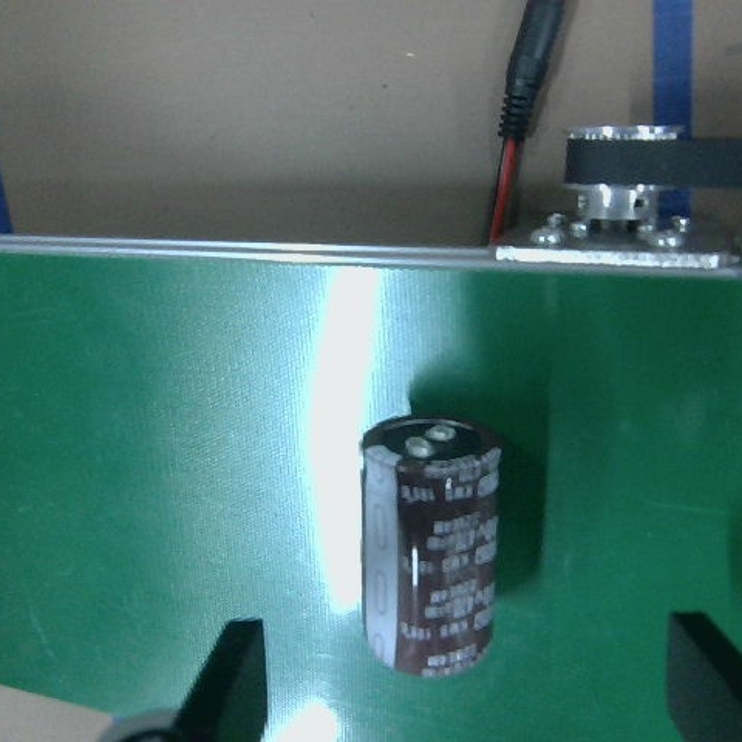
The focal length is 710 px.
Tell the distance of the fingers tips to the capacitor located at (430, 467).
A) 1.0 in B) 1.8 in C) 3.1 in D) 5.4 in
B
